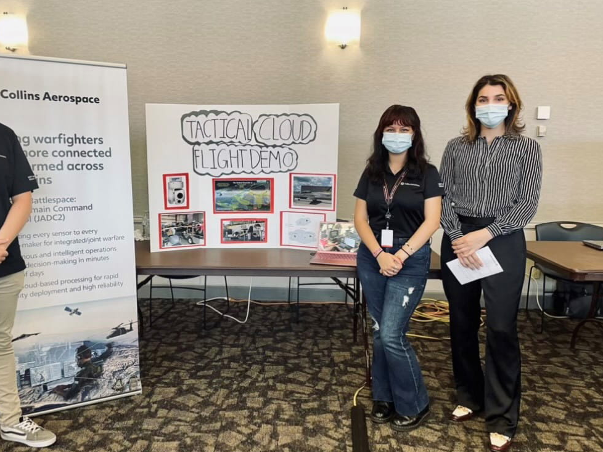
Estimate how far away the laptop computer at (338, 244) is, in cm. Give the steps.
Edge pixels: (310, 262), (353, 223)
Real span: about 37.0 cm
Apparent span = sqrt((353 - 310)^2 + (262 - 223)^2) = 58 px
Focal length: about 460 px
Depth = focal length * real span / apparent span = 460 * 37.0 / 58 = 293.4 cm
